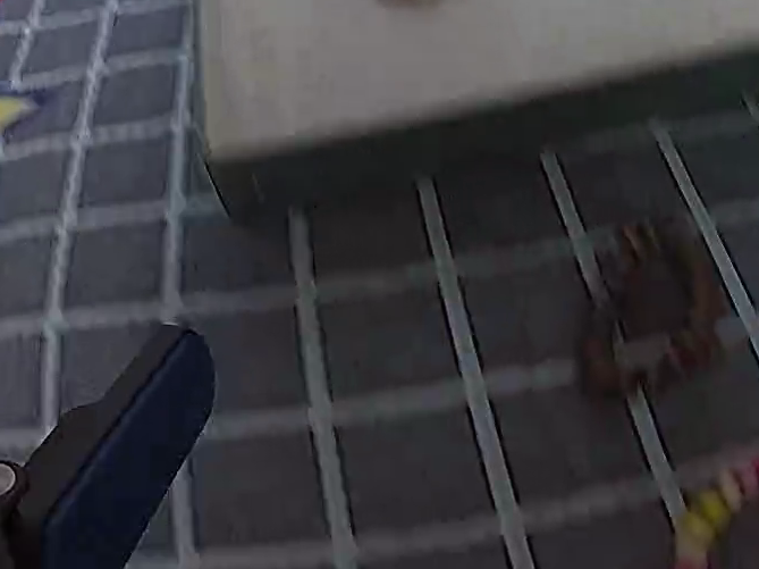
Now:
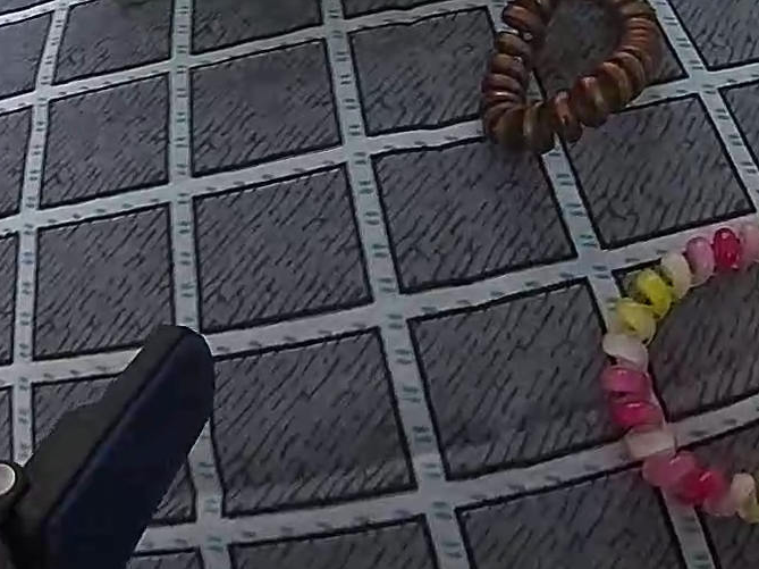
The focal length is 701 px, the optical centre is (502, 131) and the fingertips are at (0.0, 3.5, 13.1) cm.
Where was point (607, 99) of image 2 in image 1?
[682, 362]
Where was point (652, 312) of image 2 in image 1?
[711, 526]
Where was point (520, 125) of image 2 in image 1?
[615, 381]
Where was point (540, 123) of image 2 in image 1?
[628, 377]
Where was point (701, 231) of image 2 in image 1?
[747, 449]
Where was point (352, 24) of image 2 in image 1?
[459, 266]
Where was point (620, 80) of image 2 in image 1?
[692, 346]
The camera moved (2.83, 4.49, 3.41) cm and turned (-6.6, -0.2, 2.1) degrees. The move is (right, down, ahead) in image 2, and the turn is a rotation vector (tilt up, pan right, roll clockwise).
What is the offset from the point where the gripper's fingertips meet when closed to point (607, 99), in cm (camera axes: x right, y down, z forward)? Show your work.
In image 1: (682, 362)
Lens distortion: too large to triangulate
Estimated depth ≈ 14.3 cm
Right of the camera = (x - centre x) * depth / focal length = (607 - 502) * 14.3 / 701 = 2.1 cm
Down from the camera = (y - centre y) * depth / focal length = (99 - 131) * 14.3 / 701 = -0.7 cm
Offset = (right, down, depth) - fingertips = (2.1, -0.7, 14.3) - (0.0, 3.5, 13.1) = (2.1, -4.2, 1.2) cm
Would closing now pinch that exact spot? no
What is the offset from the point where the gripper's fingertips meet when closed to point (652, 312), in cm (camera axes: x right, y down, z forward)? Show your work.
In image 1: (711, 526)
Lens distortion: too large to triangulate
Estimated depth ≈ 13.4 cm
Right of the camera ≈ 3.0 cm
Down from the camera ≈ 3.6 cm
Offset = (right, down, depth) - fingertips = (3.0, 3.6, 13.4) - (0.0, 3.5, 13.1) = (3.0, 0.1, 0.3) cm
Would closing now pinch that exact spot? maybe
